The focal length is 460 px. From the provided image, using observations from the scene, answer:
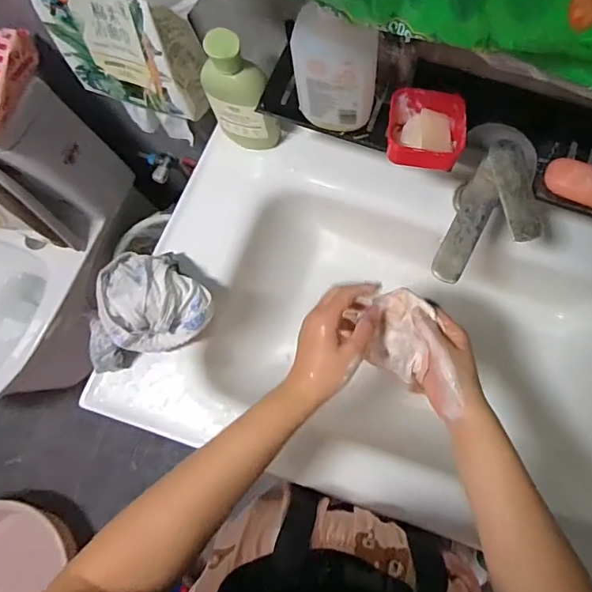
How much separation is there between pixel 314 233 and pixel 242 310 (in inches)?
6.99

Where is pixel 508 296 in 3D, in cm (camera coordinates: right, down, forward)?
(34.5, 0.0, 70.7)

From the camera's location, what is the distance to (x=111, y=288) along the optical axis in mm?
612

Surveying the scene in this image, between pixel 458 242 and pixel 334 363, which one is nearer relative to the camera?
pixel 334 363

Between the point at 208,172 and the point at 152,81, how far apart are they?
0.148 meters

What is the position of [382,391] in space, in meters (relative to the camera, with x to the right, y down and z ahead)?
(0.134, 0.137, 0.694)

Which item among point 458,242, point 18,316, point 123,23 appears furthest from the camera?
point 18,316

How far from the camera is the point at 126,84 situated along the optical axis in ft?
2.260

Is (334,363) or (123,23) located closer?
(334,363)

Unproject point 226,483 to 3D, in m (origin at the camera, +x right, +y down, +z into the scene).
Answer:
(-0.055, 0.157, 0.437)

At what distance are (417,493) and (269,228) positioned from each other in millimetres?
416

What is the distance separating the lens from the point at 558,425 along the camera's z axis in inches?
26.02

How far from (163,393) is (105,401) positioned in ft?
0.232

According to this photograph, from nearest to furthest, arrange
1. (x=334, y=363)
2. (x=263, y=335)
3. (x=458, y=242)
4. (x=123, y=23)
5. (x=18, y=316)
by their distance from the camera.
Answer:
(x=334, y=363) < (x=458, y=242) < (x=123, y=23) < (x=263, y=335) < (x=18, y=316)

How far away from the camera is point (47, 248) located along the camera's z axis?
1123 millimetres

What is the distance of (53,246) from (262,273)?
0.618 meters

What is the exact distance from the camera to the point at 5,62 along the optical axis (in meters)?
0.749

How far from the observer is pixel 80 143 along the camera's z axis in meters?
0.969

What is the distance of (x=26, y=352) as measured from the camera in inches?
43.72

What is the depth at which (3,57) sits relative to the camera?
29.33 inches

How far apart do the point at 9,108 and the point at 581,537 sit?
1.044 m

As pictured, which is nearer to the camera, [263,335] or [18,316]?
[263,335]

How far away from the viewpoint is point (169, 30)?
0.601 m
